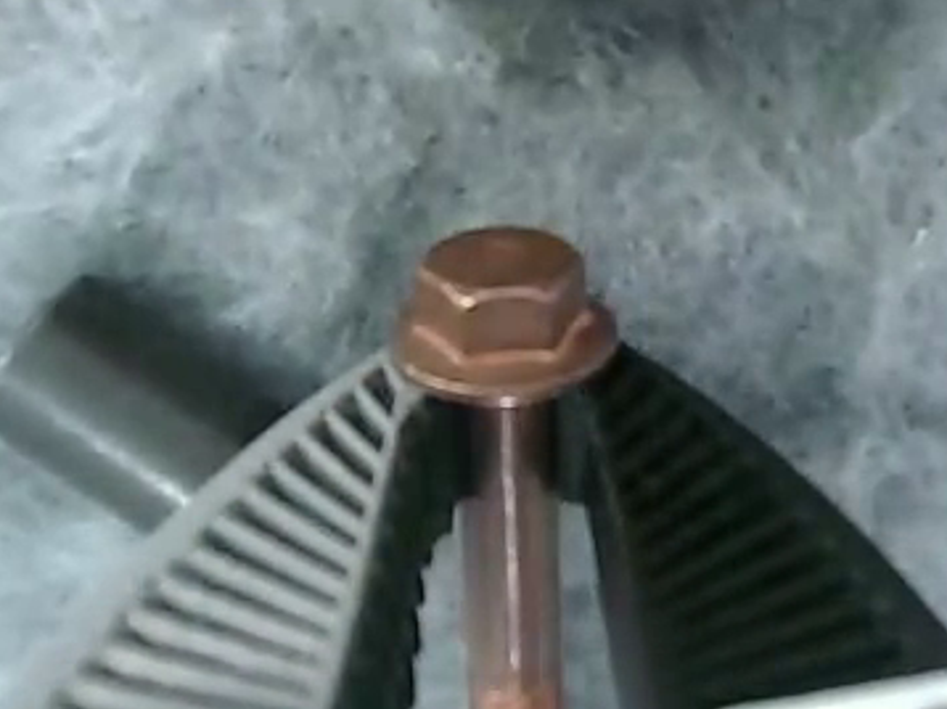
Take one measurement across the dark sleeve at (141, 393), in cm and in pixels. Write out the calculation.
Physical size ≈ 2.1 cm
Opposite edges: (70, 483), (204, 316)
Apparent size = √((204 - 70)² + (483 - 316)²) = 214 px
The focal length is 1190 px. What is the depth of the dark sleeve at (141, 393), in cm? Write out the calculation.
Distance = focal length · physical size / apparent size = 1190 · 2.1 / 214 = 11.7 cm
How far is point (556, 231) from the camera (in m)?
0.125
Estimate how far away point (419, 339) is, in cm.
10.8
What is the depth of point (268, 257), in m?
0.123
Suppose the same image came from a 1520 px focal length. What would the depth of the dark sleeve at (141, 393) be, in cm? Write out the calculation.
Distance = focal length · physical size / apparent size = 1520 · 2.1 / 214 = 14.9 cm
